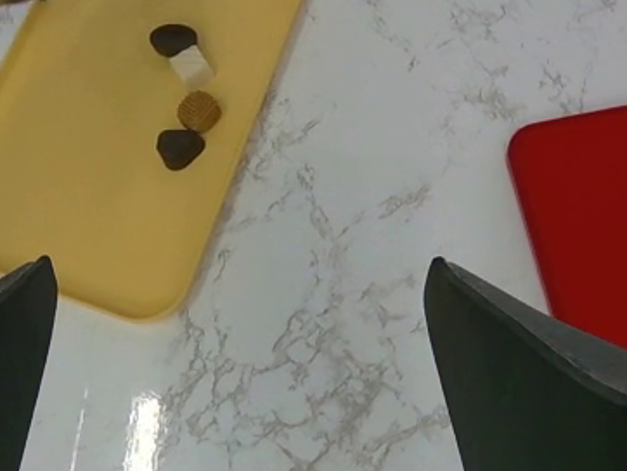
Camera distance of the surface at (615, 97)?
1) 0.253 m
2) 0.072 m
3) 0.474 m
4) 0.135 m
3)
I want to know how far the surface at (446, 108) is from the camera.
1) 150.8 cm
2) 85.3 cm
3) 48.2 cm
3)
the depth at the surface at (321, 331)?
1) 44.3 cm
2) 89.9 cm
1)
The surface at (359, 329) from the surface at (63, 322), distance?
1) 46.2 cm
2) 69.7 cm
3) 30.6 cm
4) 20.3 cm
4)
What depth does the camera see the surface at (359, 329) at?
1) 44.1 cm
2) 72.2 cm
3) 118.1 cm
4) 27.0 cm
1)
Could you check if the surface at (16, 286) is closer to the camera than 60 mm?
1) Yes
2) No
2)
